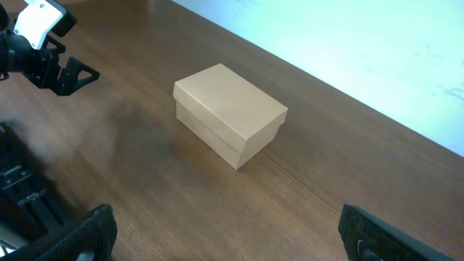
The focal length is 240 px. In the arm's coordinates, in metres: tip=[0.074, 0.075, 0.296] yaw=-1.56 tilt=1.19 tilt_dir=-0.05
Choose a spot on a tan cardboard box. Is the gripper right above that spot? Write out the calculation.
Tan cardboard box: pixel (233, 115)
Spot straight below the gripper: below the picture
Gap right in the picture ≈ 0.037 m
Gap up in the picture ≈ 0.281 m
Picture right, in the arm's axes = (cos(yaw), sin(yaw)) = (cos(-1.56), sin(-1.56)) = (0.011, -1.000)
Picture up, in the arm's axes = (-sin(yaw), cos(yaw)) = (1.000, 0.011)
Move = gap right × picture right + gap up × picture up = 0.037 × (0.011, -1.000) + 0.281 × (1.000, 0.011) = (0.281, -0.034) m
New position = tip + move = (0.074, 0.075) + (0.281, -0.034) = (0.355, 0.041) m
Distance to move = √(0.281² + (-0.034)²) = 0.283 m
Lined up (within 0.02 m)? 0.283 ≥ 0.02, so no
